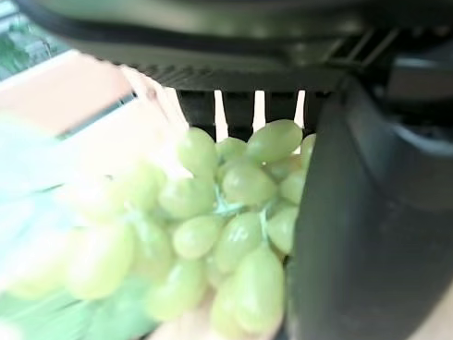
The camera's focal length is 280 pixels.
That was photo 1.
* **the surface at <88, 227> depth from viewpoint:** 0.117 m
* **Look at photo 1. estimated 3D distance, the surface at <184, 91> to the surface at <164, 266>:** 0.073 m
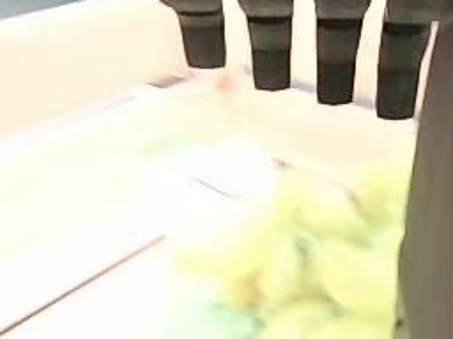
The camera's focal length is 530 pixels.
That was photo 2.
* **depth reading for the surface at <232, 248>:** 0.222 m
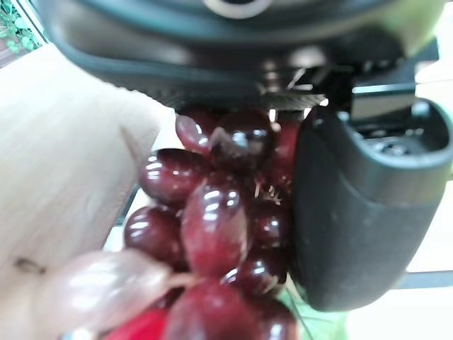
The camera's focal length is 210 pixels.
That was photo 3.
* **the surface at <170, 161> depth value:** 0.074 m
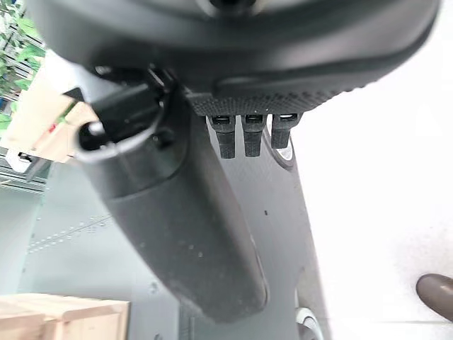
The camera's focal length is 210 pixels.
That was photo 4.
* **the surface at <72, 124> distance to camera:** 0.387 m
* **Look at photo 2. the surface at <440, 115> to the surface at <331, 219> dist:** 0.150 m
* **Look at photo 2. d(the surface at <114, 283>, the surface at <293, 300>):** 0.114 m
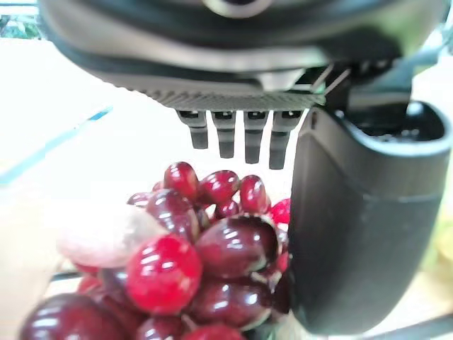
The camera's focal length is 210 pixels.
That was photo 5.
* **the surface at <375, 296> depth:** 0.064 m
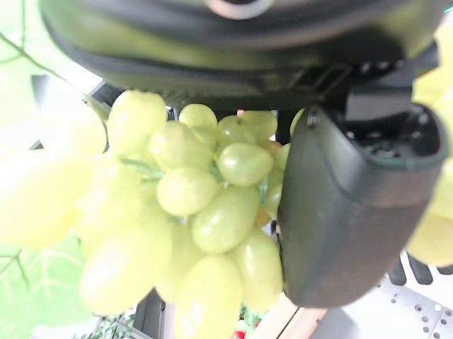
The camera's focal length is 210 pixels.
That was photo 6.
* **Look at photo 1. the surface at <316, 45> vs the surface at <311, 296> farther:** the surface at <311, 296>
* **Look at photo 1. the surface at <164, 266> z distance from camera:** 0.121 m
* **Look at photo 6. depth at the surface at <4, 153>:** 0.071 m
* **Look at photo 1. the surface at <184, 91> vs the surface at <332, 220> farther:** the surface at <184, 91>
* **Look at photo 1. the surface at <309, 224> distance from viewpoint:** 0.072 m
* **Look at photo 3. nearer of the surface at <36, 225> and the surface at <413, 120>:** the surface at <413, 120>
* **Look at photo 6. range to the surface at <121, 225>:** 0.071 m
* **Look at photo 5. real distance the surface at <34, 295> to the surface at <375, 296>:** 0.147 m
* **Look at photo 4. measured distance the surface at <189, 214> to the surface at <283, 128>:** 0.085 m
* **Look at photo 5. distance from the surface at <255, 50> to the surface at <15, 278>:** 0.144 m
